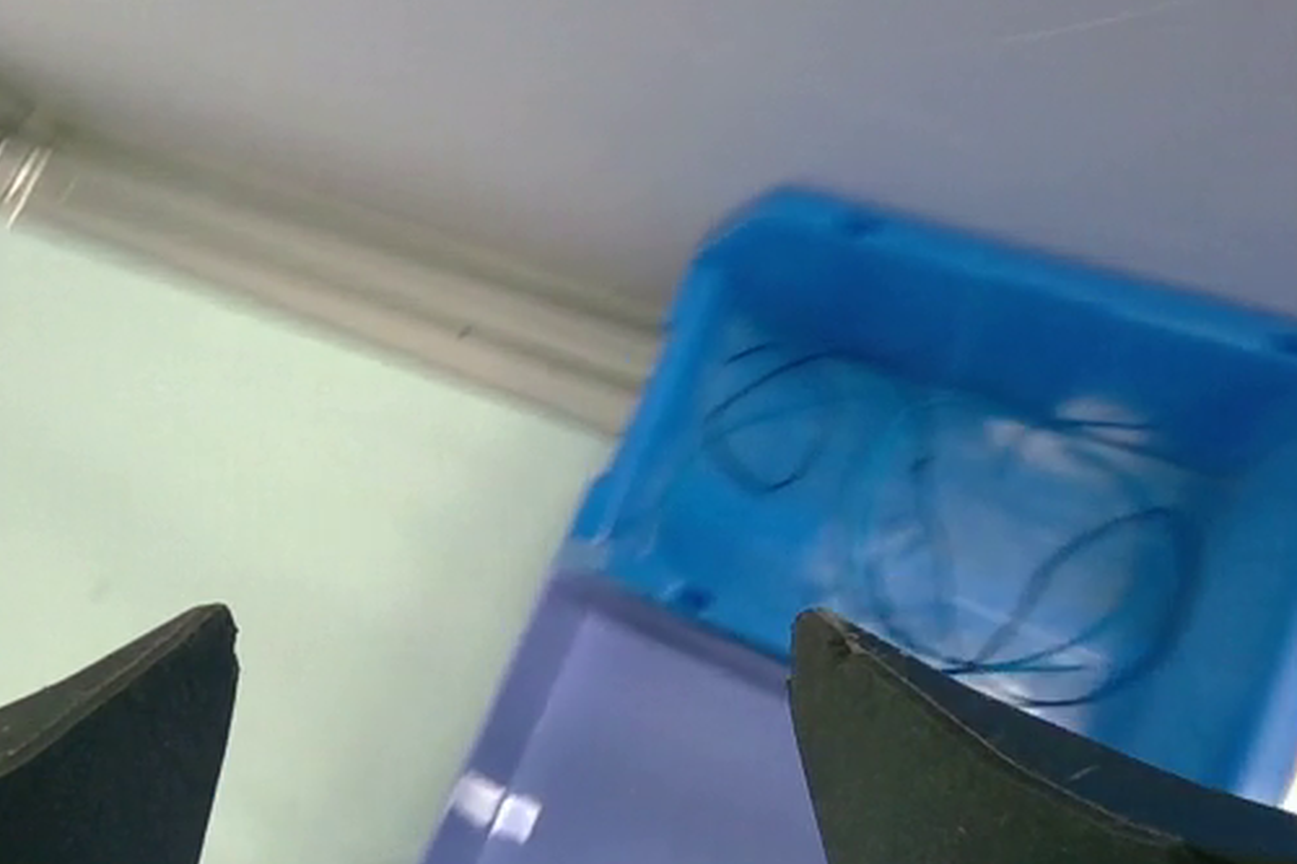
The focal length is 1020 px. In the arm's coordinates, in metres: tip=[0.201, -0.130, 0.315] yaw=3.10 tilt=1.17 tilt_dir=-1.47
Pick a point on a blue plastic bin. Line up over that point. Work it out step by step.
Blue plastic bin: pixel (1051, 470)
Going straight down, the gripper lands at: (741, 731)
Gap right in the picture ≈ 0.130 m
Gap up in the picture ≈ 0.100 m
Picture right, in the arm's axes = (cos(yaw), sin(yaw)) = (cos(3.10), sin(3.10)) = (-0.999, 0.042)
Picture up, in the arm's axes = (-sin(yaw), cos(yaw)) = (-0.042, -0.999)
Move = gap right × picture right + gap up × picture up = 0.130 × (-0.999, 0.042) + 0.100 × (-0.042, -0.999) = (-0.134, -0.094) m
Target = tip + move = (0.201, -0.130) + (-0.134, -0.094) = (0.067, -0.224) m
Distance to move = √((-0.134)² + (-0.094)²) = 0.164 m
Lined up before the move (within 0.02 m)? 0.164 ≥ 0.02, so no
